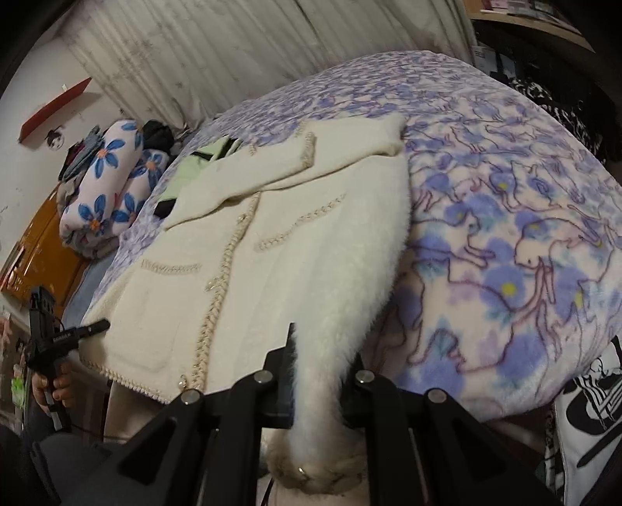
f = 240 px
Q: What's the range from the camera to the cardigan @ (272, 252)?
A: Maybe 30 cm.
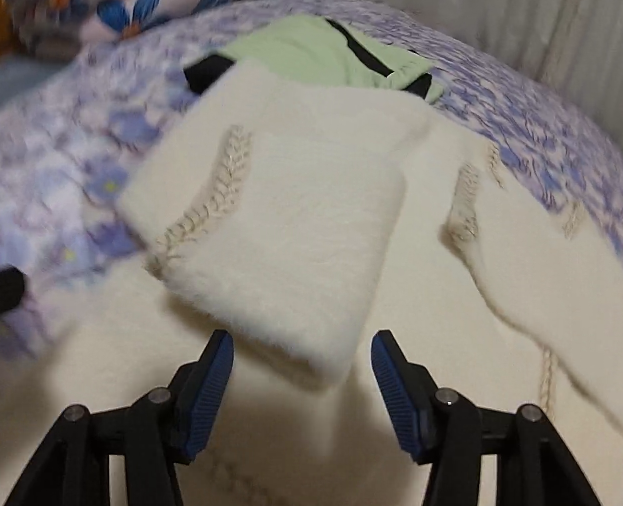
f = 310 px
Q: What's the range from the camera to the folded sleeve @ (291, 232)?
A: Maybe 15 cm.
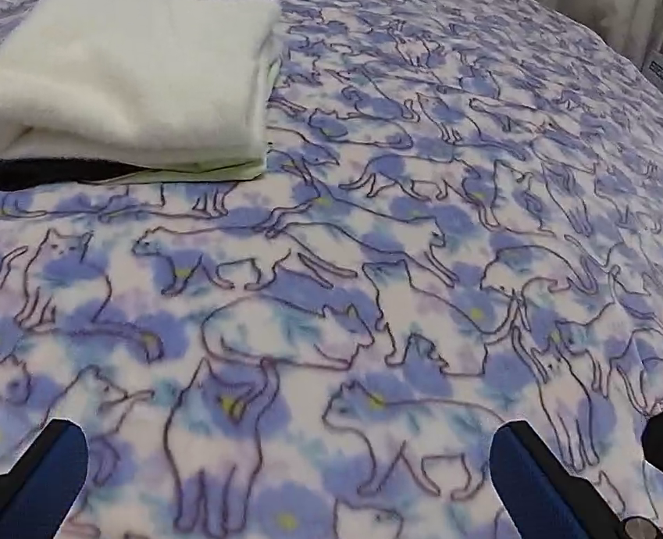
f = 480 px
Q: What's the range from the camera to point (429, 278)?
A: Maybe 38 cm.
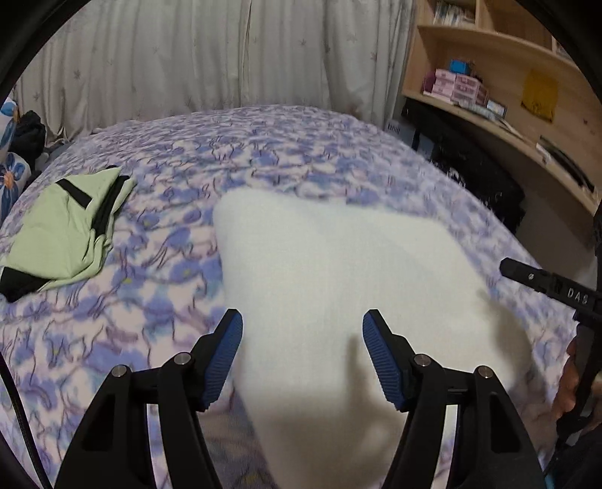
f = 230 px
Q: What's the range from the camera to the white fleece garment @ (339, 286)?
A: Maybe 17 cm.
